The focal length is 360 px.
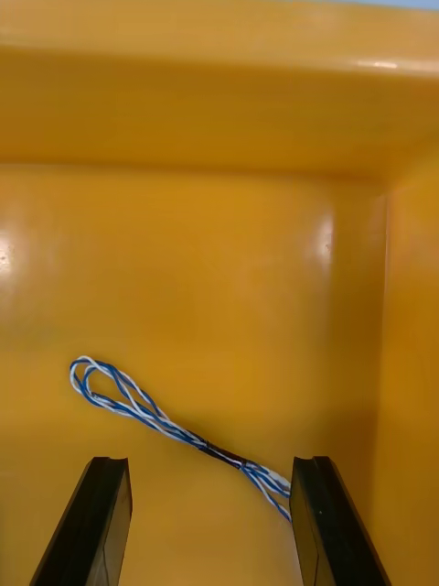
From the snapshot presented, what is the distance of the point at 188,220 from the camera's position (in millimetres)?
141

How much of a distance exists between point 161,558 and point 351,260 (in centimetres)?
14.5

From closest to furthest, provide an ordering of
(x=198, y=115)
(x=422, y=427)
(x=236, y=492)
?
(x=198, y=115) → (x=422, y=427) → (x=236, y=492)

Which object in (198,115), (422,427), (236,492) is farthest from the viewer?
(236,492)

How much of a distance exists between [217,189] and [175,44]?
67 mm

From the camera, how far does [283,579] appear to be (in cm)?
15.2

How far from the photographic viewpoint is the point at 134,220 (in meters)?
0.14

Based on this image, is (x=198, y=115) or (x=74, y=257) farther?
(x=74, y=257)

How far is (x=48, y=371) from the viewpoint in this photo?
0.14 meters

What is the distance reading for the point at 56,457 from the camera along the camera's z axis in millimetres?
139

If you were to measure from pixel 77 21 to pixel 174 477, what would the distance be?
14.9 cm

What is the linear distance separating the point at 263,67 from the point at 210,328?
9.1cm

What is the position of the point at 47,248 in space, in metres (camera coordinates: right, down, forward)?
(-0.062, -0.017, 0.136)

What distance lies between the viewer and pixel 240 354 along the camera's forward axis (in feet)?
0.48

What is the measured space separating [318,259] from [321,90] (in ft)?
0.23

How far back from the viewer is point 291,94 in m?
0.09

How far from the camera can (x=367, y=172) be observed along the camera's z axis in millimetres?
138

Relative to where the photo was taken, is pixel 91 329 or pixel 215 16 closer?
pixel 215 16

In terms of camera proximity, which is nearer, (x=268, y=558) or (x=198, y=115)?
(x=198, y=115)

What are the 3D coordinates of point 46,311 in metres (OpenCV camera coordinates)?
(-0.063, 0.007, 0.137)

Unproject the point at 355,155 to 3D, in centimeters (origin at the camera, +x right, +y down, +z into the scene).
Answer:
(5.0, -4.8, 12.4)

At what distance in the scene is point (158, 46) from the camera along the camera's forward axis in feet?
0.25

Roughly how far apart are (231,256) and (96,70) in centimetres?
8.0
